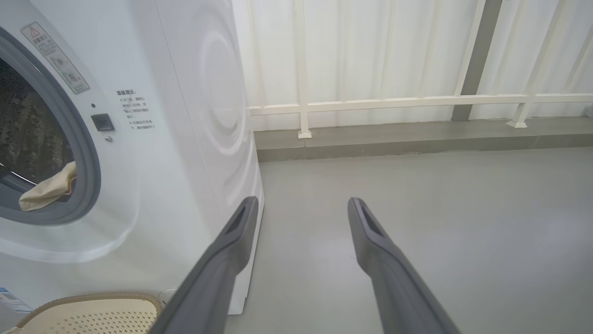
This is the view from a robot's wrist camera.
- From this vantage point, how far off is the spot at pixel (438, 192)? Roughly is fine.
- About 86cm from the camera.
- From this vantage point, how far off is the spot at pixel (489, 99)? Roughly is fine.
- About 112cm from the camera.
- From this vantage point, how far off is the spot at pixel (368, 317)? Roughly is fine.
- About 50cm from the camera.
